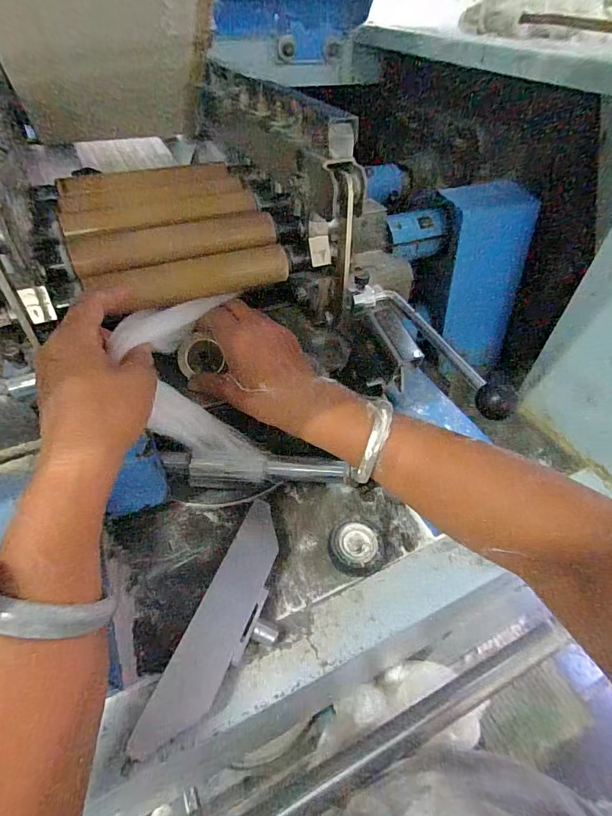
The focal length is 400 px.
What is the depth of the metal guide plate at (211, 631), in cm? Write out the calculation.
Edges: (269, 505), (134, 762)
Actual size ≈ 22.9 cm
Size in the image = sqrt((269 - 134)^2 + (762 - 505)^2) = 290 px
Depth = focal length * actual size / size in the image = 400 * 22.9 / 290 = 31.6 cm
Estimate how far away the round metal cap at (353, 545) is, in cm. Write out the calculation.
Edges: (328, 549), (385, 549)
Actual size ≈ 5.2 cm
Size in the image = 385 - 328 = 57 px
Depth = focal length * actual size / size in the image = 400 * 5.2 / 57 = 36.5 cm
